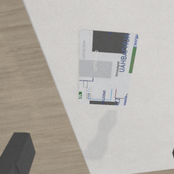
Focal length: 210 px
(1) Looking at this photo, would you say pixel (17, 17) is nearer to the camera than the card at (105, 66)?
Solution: nope
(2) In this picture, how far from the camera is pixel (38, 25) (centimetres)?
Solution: 18.7 cm
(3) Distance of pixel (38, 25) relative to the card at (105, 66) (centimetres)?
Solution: 7.2 cm
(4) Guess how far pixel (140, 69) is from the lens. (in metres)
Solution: 0.206 m
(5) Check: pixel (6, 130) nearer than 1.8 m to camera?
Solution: yep
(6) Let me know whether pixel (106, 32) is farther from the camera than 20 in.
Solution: nope
